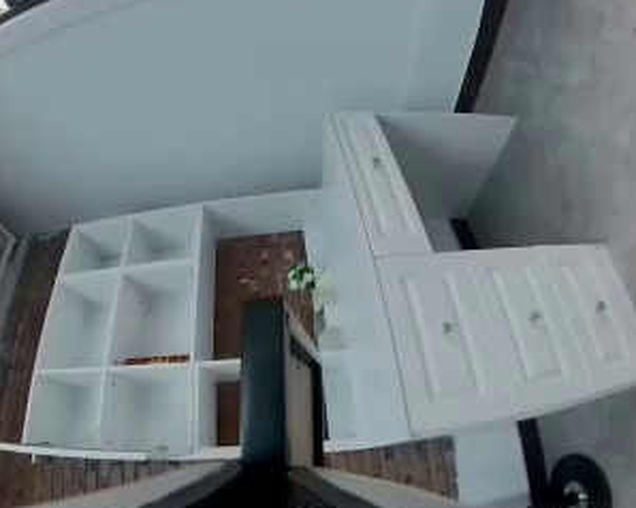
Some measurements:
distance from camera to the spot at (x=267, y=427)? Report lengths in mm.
103
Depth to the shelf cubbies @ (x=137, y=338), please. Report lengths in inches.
47.8
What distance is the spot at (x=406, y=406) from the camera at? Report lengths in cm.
59.1
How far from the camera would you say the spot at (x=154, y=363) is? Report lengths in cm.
102.7
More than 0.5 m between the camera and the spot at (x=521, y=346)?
yep
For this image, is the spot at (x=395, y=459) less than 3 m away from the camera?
yep
